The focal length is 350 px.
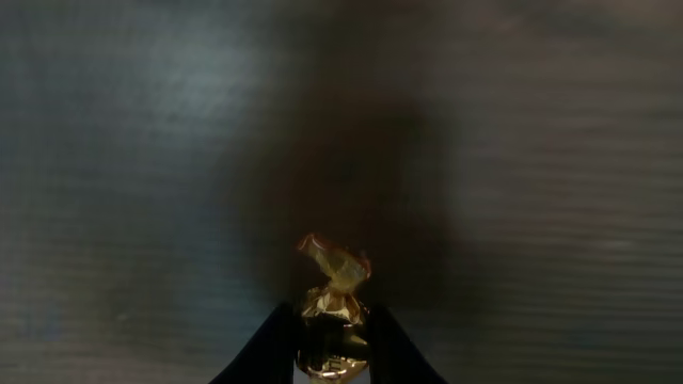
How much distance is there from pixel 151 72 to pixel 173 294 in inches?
2.54

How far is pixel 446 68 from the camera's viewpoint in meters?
0.090

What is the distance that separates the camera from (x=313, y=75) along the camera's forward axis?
9.0 centimetres

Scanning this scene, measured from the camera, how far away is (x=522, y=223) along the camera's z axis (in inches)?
4.03

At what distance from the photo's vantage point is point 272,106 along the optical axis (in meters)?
0.092

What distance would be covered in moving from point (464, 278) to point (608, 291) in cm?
4.7

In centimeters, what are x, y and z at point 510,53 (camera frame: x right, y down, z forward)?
(4.4, -3.7, 9.0)

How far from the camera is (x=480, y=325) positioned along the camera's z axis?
0.112m

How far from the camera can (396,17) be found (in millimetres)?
87

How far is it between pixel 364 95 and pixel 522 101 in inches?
1.67

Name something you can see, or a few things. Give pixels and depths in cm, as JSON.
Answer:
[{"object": "gold candy", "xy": [332, 280], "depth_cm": 9.4}]

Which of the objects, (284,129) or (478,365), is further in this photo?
(478,365)

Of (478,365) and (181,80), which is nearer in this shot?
(181,80)

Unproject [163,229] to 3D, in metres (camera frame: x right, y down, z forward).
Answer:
(-0.051, 0.010, 0.101)

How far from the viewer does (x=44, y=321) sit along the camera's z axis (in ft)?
0.352

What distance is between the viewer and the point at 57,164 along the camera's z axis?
0.311 feet

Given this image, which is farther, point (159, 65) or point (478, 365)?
point (478, 365)

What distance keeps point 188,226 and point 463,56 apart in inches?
3.49
